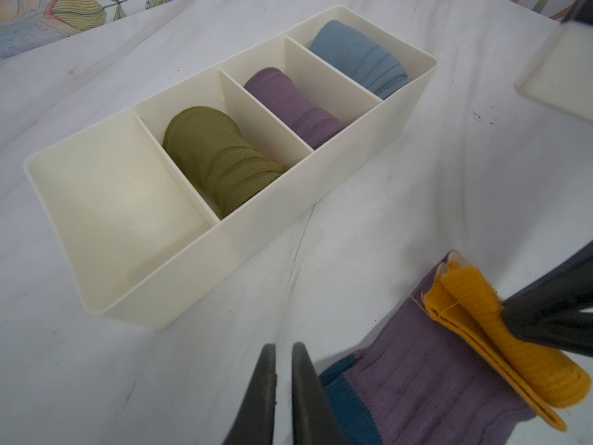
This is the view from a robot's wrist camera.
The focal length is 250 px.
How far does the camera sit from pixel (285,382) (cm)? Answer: 16.4 cm.
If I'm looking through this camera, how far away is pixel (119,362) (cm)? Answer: Depth: 16.2 cm.
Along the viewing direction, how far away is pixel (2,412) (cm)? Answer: The camera is 14.7 cm from pixel (2,412).
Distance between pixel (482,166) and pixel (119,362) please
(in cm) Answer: I get 34.2 cm.
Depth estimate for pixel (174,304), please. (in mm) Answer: Looks like 157 mm.
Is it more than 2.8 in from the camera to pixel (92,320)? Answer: Yes.
